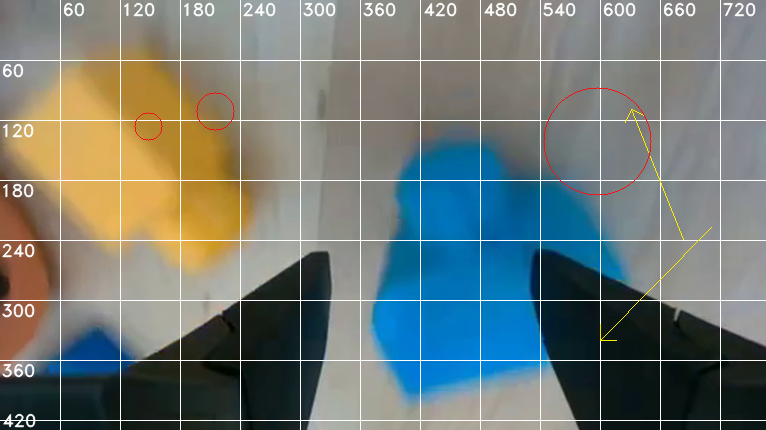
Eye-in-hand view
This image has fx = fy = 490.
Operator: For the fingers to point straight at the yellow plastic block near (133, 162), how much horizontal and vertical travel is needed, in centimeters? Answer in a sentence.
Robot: The offset is 7.4 cm left and 1.7 cm up.
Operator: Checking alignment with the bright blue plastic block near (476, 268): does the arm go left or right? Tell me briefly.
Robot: Right, I think.
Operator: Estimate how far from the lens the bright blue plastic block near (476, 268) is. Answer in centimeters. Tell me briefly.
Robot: About 10.8 cm.
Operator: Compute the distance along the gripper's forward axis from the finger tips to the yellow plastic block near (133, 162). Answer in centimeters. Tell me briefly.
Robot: Around 2.3 cm forward.
